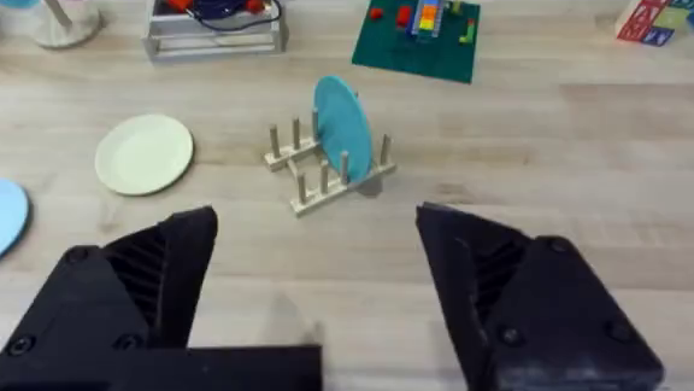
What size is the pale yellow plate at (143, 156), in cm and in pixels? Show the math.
Physical size ≈ 11.6 cm
Opposite edges: (95, 155), (192, 155)
Size in pixels = 192 - 95 = 97 px
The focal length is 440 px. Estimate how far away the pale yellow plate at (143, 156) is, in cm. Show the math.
Distance = focal length × physical size / size in pixels = 440 × 11.6 / 97 = 52.6 cm
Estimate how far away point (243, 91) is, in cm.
58.2
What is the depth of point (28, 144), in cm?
54.6
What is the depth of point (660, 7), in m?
0.562
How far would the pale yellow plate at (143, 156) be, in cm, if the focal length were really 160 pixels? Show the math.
Distance = focal length × physical size / size in pixels = 160 × 11.6 / 97 = 19.1 cm
